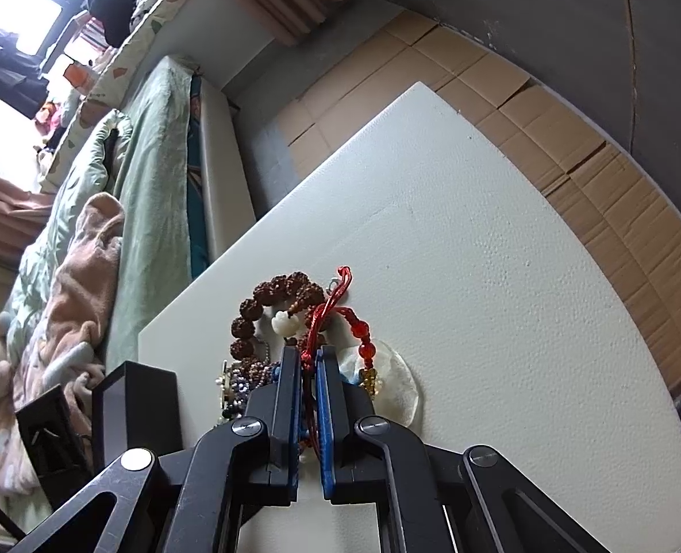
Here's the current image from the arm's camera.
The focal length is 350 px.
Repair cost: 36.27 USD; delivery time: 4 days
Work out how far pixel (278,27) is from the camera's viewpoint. Looking through the camera, pixel (278,27) is about 121.1 centimetres away.
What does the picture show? A black gripper holds a red cord over a pile of beaded bracelets on a white table, with a bed and a cardboard-covered floor behind.
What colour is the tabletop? The tabletop is white.
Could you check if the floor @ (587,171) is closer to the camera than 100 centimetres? Yes
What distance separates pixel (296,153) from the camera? Pixel (296,153) sits 110.1 centimetres from the camera.
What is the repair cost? The repair cost is 36.27 USD.
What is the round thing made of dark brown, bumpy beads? It is a beaded bracelet.
